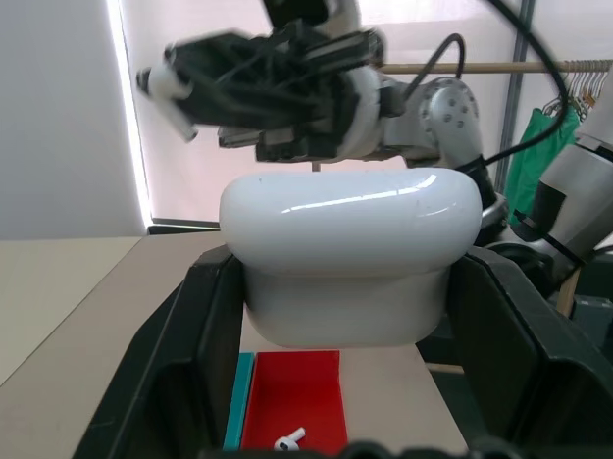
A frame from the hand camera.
Please tell me the depth of the white case near (350, 251) as seen from the camera. Roughly is fine.
Answer: 8 centimetres.
how far away is the spot at (229, 371) from the camera in this shot
Roughly is fine.
Answer: 8 centimetres.
Which lies at a shorter distance from the camera: the spot at (100, 300) or the spot at (211, 318)?
Answer: The spot at (211, 318).
How big is the depth gap between the spot at (438, 417) and the spot at (440, 258)? Roughly is fine.
Answer: 22 centimetres.
What depth does the camera see the spot at (306, 52) at? Roughly is fine.
Answer: 17 centimetres.
